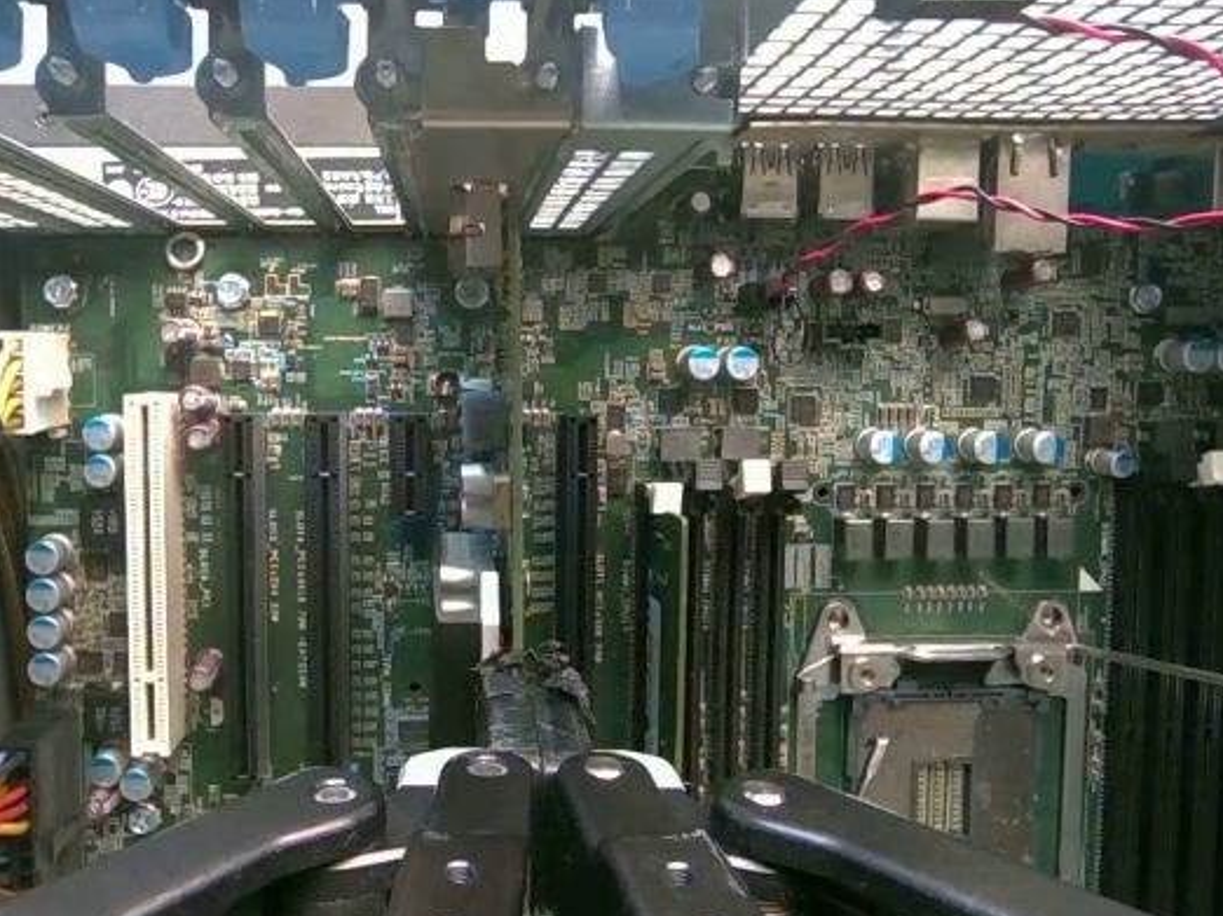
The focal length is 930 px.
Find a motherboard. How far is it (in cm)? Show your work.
Location: (790, 500)
Endpoints: (32, 503), (1114, 530)
Apparent size = √((1114 - 32)² + (530 - 503)²) = 1082 px
Actual size ≈ 27.4 cm
Depth = focal length · actual size / apparent size = 930 · 27.4 / 1082 = 23.6 cm
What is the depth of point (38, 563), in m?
0.222
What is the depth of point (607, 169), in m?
0.145
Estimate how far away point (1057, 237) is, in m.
0.201
